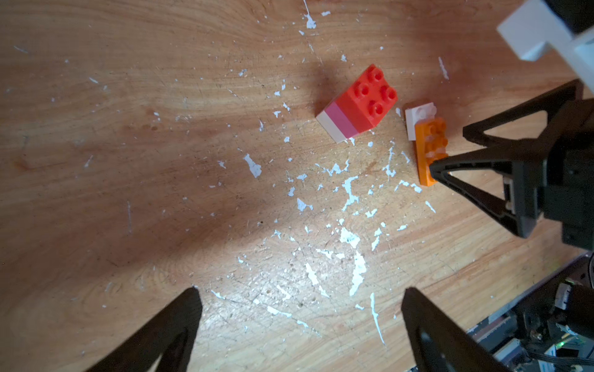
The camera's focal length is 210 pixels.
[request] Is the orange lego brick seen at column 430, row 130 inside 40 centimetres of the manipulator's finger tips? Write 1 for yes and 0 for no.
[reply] 1
